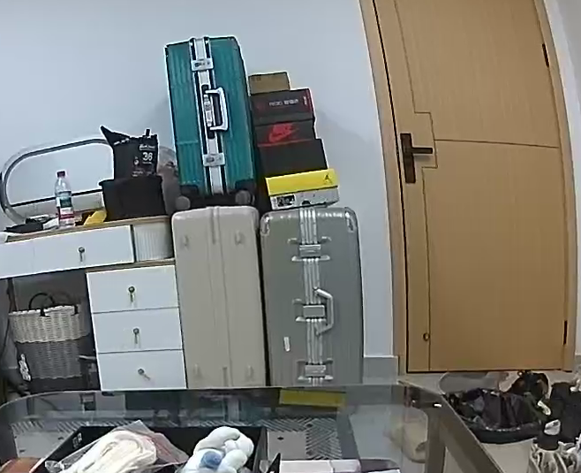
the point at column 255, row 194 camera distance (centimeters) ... 201
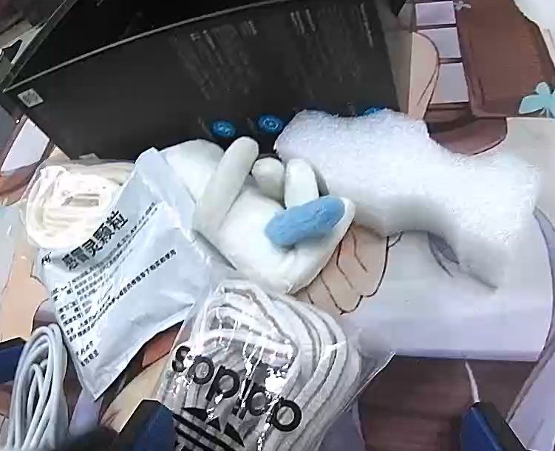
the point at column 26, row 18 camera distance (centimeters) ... 199
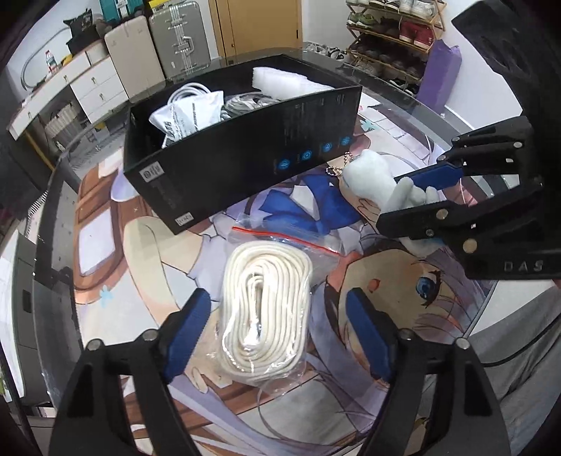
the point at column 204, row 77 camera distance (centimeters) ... 16
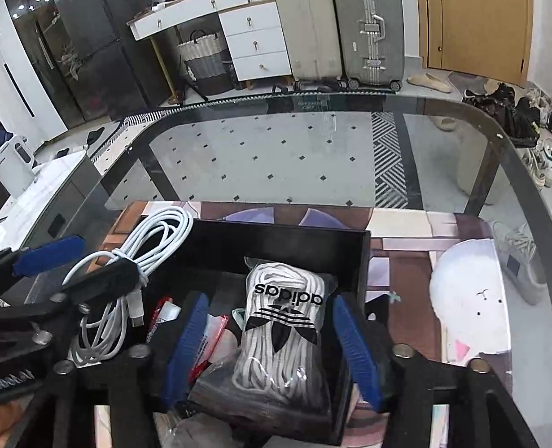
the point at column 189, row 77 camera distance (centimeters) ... 178
